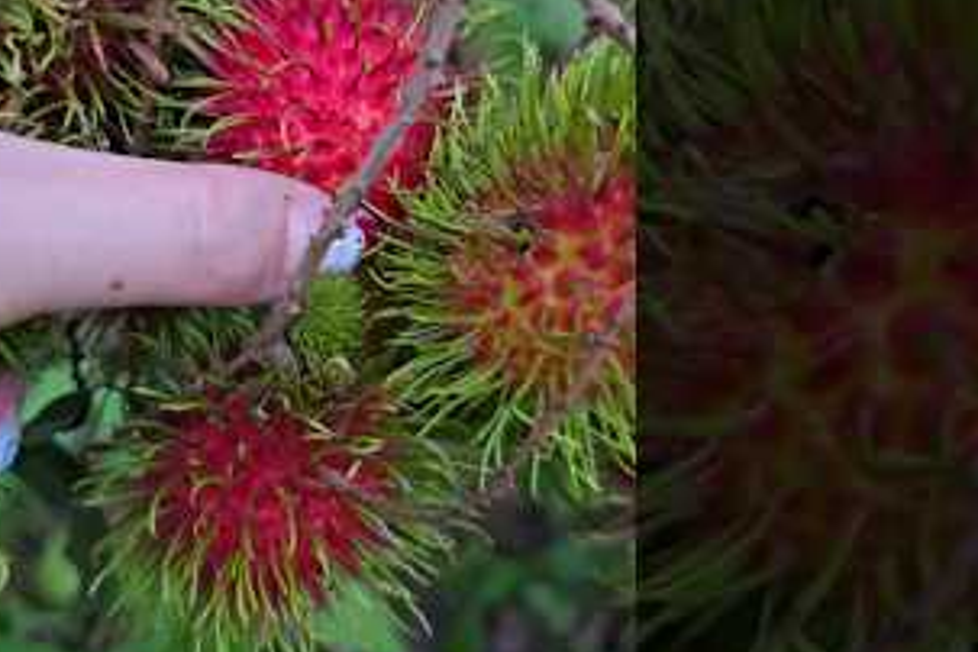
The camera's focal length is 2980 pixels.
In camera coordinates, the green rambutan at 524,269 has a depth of 0.40 meters.
